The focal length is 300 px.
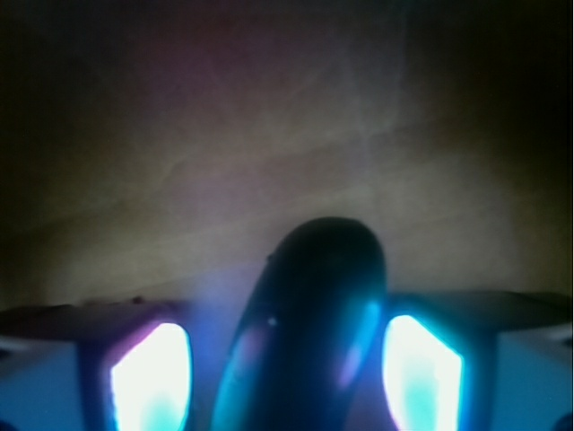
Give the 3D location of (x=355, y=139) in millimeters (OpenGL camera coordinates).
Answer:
(18, 17, -63)

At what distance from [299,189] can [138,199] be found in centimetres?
3.5

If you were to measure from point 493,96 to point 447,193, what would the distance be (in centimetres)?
2.4

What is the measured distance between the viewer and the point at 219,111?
60 millimetres

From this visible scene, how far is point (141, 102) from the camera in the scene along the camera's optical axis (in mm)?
61

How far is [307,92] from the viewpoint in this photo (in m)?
0.060

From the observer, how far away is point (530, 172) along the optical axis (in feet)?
0.210

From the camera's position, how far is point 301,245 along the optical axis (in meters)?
0.068

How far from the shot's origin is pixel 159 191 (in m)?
0.063

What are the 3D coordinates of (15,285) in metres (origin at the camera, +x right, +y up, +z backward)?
(-0.060, -0.015, -0.064)

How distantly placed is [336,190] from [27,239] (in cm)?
7.1

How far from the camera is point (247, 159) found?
63mm

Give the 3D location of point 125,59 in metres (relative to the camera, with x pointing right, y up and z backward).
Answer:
(-0.031, 0.033, -0.059)

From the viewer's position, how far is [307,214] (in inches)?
2.62

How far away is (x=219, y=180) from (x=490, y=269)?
0.065 meters

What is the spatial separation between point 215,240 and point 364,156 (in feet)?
0.123

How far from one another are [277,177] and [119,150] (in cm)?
3.4

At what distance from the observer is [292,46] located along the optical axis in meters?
0.058
